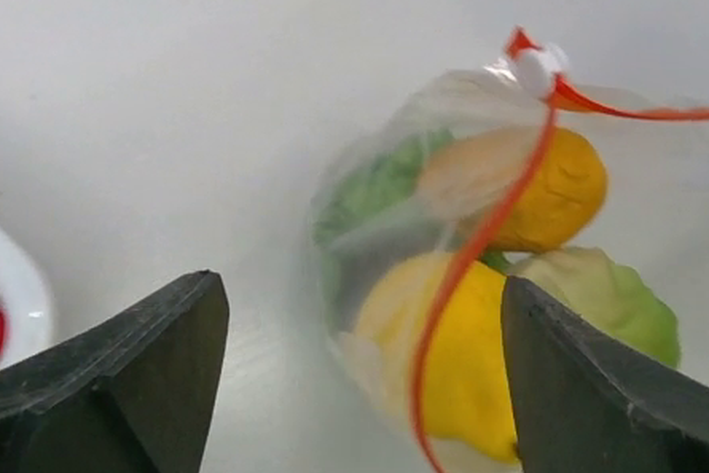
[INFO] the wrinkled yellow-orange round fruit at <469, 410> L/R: Right.
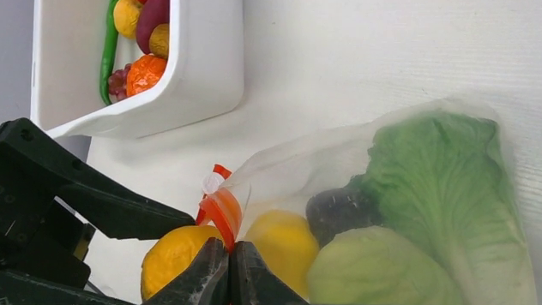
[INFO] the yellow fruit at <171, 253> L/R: Left.
